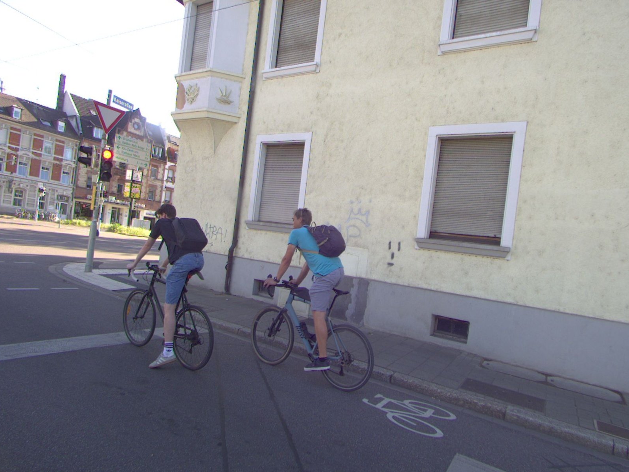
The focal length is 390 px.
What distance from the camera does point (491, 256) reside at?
606cm

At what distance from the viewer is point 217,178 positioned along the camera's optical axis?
960 cm

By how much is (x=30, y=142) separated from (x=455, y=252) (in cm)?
6019

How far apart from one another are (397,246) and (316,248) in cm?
295

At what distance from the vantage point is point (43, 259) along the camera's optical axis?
1187 cm

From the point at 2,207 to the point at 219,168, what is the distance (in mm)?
53264

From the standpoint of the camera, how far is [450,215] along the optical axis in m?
6.67

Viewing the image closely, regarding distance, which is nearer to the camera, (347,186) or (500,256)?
(500,256)

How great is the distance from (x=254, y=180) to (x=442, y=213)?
4309mm

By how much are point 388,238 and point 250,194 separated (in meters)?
3.54

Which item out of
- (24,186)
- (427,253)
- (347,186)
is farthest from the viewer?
(24,186)

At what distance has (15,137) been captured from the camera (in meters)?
49.5

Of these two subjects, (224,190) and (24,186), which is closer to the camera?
(224,190)

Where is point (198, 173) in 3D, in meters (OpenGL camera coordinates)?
(-2.96, 1.53, -10.02)

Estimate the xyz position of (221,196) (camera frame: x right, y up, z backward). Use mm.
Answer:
(-2264, 931, -9515)

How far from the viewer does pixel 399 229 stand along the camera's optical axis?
23.0 ft

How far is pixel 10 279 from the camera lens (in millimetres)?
8177

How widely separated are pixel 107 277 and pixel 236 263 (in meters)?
3.50

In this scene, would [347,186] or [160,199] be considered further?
[160,199]

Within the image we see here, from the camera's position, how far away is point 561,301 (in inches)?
219

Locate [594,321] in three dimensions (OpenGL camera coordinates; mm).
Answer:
(3923, -1144, -5301)

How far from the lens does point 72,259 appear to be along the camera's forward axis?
12907mm

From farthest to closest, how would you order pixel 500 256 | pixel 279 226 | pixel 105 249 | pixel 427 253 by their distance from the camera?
pixel 105 249
pixel 279 226
pixel 427 253
pixel 500 256
